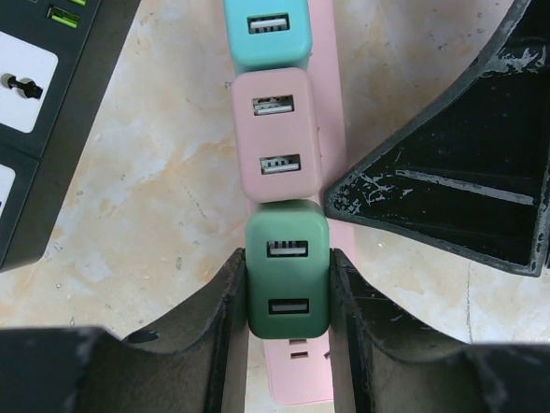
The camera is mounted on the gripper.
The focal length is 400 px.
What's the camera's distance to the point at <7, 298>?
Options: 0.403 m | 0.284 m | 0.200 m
0.200 m
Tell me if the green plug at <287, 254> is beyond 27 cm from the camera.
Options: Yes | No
No
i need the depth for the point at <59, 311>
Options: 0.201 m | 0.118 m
0.201 m
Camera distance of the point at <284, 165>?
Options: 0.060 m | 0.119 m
0.119 m
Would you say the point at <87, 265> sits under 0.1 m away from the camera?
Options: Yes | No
No
